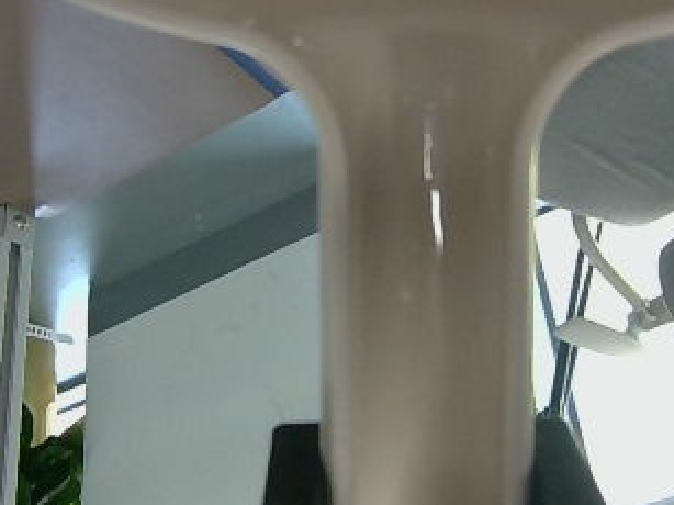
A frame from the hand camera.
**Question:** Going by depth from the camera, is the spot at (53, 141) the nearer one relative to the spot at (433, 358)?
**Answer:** no

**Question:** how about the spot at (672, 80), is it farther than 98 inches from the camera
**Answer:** no

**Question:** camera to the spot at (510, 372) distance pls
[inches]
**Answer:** Looks like 5.6 inches.

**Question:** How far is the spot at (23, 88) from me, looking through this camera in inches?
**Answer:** 23.2 inches, roughly.

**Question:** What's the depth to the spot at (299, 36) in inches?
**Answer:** That's 5.8 inches.

